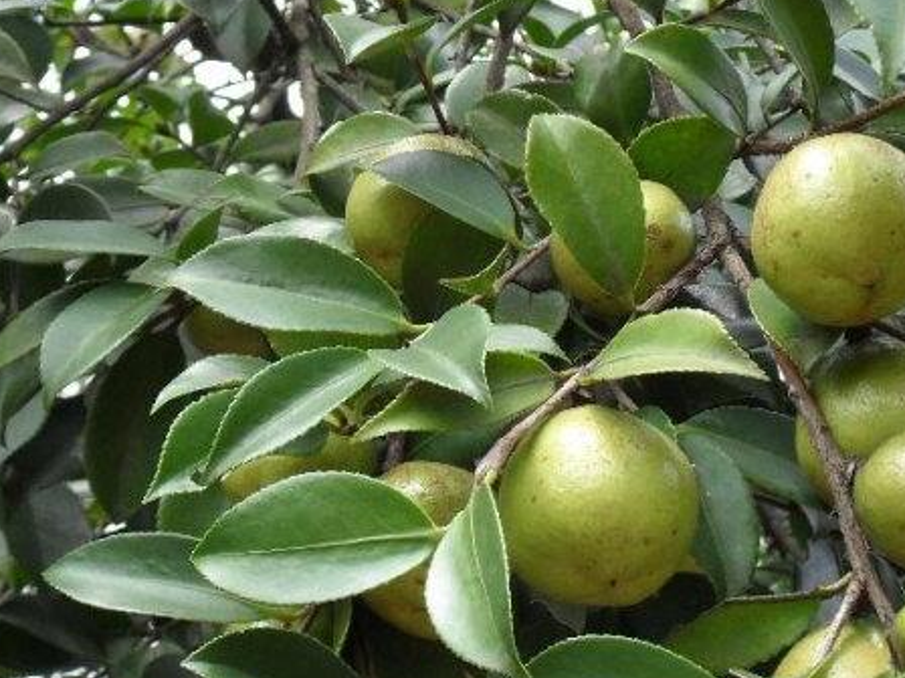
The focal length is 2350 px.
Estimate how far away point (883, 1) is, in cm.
61.0
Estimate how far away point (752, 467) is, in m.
0.641
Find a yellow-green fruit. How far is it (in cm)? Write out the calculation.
Location: (598, 507)
Edge pixels: (582, 406), (613, 604)
Span in pixels = √((613 − 582)² + (604 − 406)²) = 200 px
Physical span ≈ 4.8 cm
Depth = focal length × physical span / span in pixels = 2350 × 4.8 / 200 = 56.4 cm
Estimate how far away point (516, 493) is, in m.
0.573
